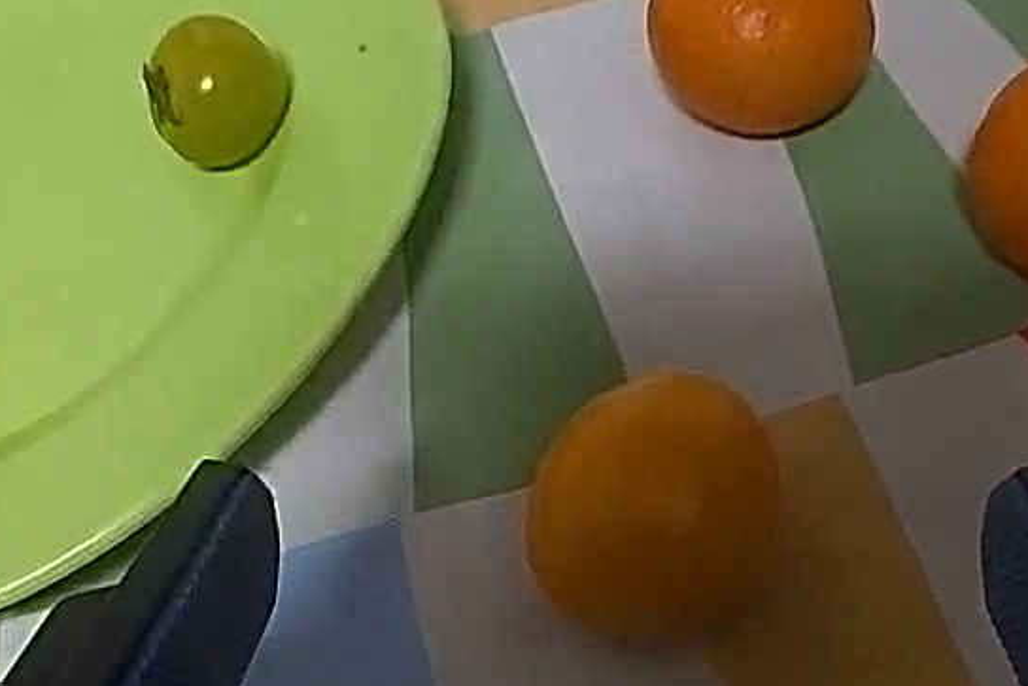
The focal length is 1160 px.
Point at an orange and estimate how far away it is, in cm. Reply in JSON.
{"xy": [762, 16], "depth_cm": 19.9}
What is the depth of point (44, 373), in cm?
18.7
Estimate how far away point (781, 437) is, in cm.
17.0
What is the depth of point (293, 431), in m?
0.178
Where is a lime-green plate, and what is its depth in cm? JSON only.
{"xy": [133, 307], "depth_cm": 19.6}
